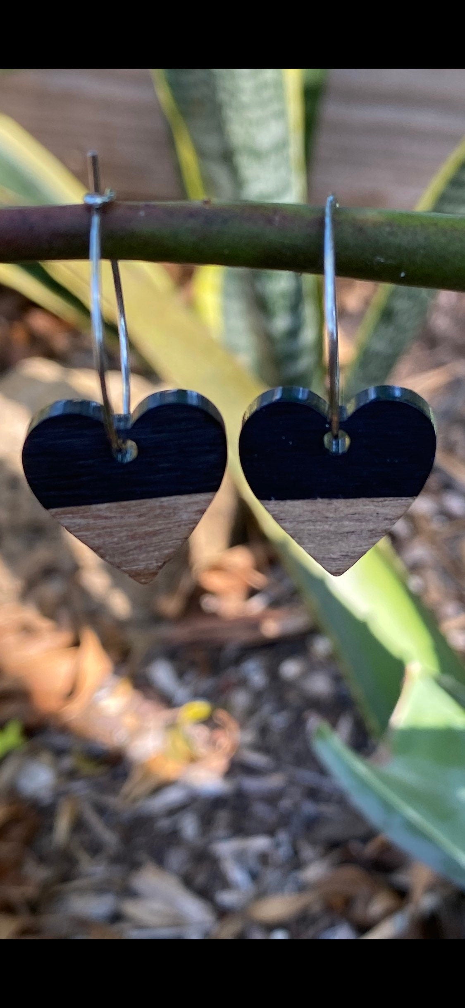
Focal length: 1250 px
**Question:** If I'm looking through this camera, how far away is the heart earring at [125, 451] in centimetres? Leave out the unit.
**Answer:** 11.2

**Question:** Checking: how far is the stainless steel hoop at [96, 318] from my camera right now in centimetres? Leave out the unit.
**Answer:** 10.7

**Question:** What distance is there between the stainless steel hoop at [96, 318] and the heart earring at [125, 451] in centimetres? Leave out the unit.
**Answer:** 1.3

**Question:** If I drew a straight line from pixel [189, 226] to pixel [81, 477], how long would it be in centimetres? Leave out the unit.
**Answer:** 2.5

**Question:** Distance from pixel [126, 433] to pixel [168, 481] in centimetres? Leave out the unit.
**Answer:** 0.6

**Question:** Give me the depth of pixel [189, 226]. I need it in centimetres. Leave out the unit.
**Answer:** 10.5

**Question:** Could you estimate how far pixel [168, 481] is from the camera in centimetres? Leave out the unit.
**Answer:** 11.4

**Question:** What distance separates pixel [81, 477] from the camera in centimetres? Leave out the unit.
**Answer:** 11.3

